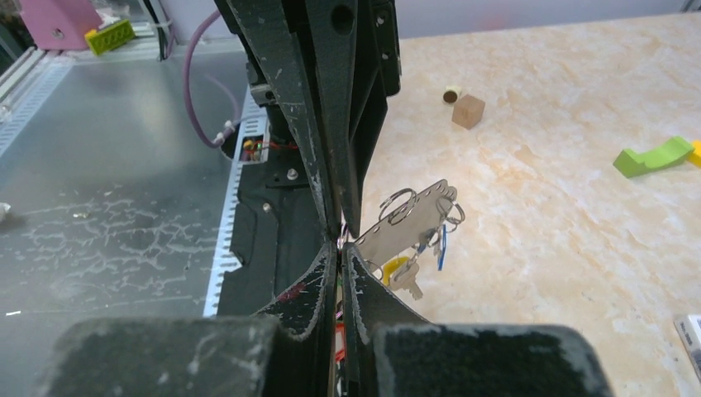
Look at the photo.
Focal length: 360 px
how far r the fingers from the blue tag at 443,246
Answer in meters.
0.243

